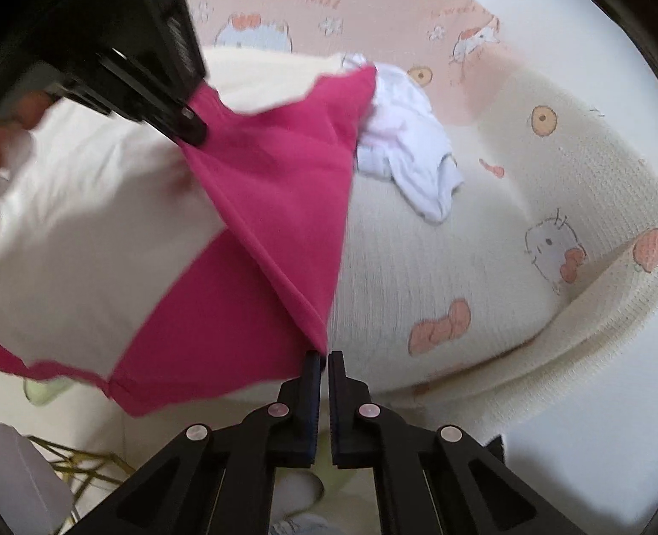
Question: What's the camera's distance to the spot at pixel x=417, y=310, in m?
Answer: Looks like 0.184 meters.

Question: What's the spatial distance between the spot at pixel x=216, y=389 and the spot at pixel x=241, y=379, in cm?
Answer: Straight line: 1.7 centimeters.

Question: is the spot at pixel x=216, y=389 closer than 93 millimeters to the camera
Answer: no

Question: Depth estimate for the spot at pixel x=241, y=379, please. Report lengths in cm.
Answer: Around 13.2 centimeters.

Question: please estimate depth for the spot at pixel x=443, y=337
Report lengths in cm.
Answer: The depth is 18.6 centimeters.

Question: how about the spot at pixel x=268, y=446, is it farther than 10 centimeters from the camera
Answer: no

